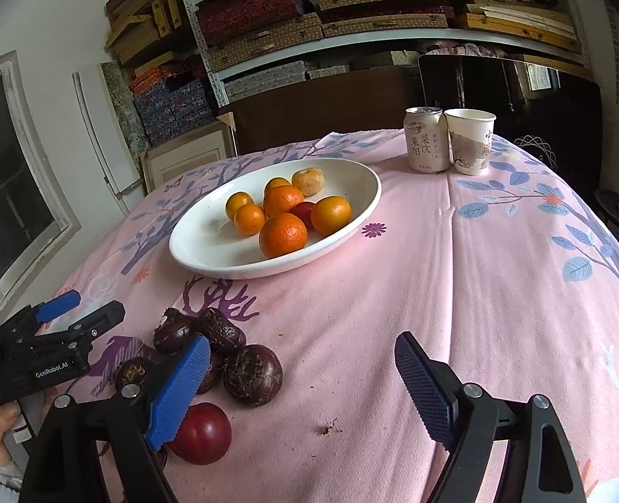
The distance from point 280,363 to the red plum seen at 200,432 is 0.08 metres.
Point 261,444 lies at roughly 0.13 metres from the camera.
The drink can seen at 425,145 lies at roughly 0.32 metres from the camera.
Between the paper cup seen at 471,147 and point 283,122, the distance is 1.00 metres.
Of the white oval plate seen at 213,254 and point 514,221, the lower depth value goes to point 514,221.
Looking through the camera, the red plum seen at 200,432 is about 0.11 metres away.
